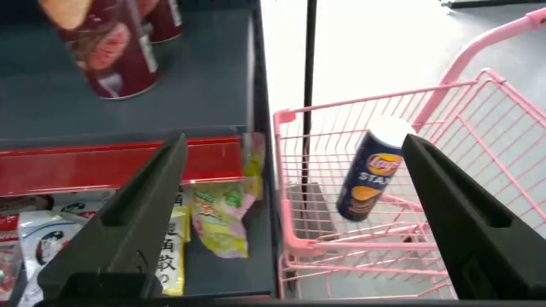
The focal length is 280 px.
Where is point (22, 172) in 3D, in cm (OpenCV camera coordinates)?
(-18.2, 1.5, 20.4)

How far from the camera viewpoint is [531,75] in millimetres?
1838

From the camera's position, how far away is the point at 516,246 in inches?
2.75

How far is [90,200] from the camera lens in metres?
0.605

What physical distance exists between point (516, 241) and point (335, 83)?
1.894 meters

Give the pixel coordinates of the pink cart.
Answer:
(342,106)

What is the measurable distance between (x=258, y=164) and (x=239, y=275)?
205 mm

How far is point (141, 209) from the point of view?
0.083 meters

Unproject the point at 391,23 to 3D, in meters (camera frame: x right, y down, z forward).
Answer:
(1.022, -1.104, 2.386)

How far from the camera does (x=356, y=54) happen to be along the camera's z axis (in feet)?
6.852

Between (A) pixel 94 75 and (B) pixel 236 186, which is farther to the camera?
(B) pixel 236 186

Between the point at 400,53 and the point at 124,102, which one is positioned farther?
the point at 400,53

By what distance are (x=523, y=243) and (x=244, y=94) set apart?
8.34 inches

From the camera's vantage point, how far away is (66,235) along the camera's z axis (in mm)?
541

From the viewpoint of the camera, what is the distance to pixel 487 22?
2.332 metres

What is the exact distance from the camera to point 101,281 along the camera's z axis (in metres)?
0.062

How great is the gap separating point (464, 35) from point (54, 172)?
2787 mm

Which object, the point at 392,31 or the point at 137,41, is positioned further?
the point at 392,31
